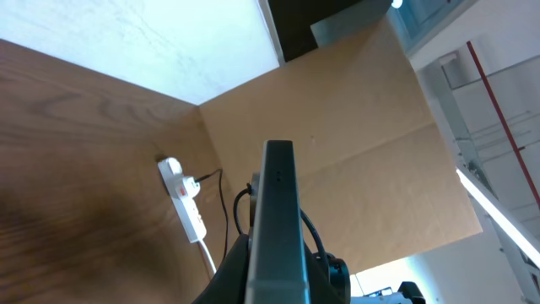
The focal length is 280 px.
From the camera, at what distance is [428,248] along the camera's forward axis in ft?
3.079

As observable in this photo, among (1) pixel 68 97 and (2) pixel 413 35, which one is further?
(2) pixel 413 35

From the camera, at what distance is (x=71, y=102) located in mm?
459

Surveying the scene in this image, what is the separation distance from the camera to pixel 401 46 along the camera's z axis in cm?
93.6

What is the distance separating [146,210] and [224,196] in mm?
432

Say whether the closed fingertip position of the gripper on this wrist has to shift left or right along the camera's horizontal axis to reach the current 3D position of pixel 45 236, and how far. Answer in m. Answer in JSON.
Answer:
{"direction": "left", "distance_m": 0.279}

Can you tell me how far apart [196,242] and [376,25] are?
2.967 feet

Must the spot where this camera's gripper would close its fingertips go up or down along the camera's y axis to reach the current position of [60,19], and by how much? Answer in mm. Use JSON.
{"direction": "up", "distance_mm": 227}

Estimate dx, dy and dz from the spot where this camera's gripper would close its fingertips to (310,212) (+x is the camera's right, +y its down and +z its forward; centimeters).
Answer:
(14.2, 18.5, 90.6)

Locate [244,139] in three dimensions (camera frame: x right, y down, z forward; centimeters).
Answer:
(-10.6, -4.7, 104.0)

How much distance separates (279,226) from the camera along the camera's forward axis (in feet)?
0.259

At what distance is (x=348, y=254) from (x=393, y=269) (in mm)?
2493

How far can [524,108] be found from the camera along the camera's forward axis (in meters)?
2.583

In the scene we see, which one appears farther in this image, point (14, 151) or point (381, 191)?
point (381, 191)

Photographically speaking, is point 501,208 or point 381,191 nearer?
point 381,191

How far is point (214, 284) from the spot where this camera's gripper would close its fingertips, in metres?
0.036

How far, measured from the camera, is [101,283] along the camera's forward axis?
380 millimetres

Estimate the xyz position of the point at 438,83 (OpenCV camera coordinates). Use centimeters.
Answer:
(180.6, -75.1, 295.9)

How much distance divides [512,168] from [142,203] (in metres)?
3.360

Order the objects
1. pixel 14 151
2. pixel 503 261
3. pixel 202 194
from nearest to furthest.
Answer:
pixel 14 151, pixel 202 194, pixel 503 261

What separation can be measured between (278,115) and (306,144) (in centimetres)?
15.2

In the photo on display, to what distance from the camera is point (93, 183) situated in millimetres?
436

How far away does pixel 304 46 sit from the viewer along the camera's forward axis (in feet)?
3.319

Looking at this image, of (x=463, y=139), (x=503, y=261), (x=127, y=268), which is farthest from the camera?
(x=503, y=261)

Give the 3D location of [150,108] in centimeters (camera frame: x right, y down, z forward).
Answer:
(-31.7, -11.4, 71.3)

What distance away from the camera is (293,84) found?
3.300 feet

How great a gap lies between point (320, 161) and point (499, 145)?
104.67 inches
